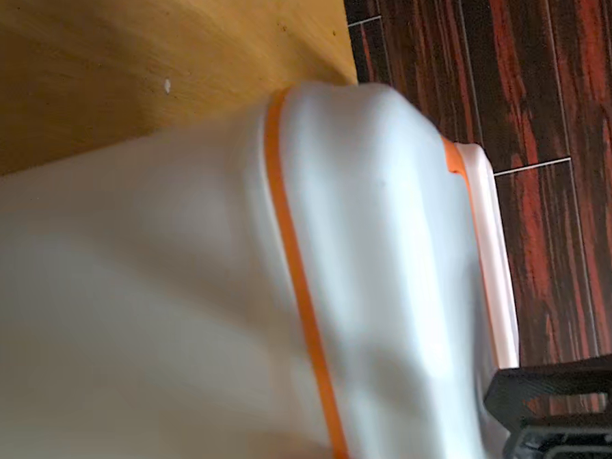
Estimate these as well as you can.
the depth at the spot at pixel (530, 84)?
Roughly 57.8cm
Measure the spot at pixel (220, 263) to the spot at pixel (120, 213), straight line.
Roughly 2.5cm
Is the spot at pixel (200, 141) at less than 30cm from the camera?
Yes
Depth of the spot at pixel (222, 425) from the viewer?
Roughly 11.5cm
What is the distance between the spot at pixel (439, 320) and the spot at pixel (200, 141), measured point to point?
Roughly 6.4cm
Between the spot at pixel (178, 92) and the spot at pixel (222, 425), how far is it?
Roughly 22.9cm
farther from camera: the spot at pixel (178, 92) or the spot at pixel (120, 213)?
The spot at pixel (178, 92)
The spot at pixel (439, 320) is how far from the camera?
Roughly 10.2cm
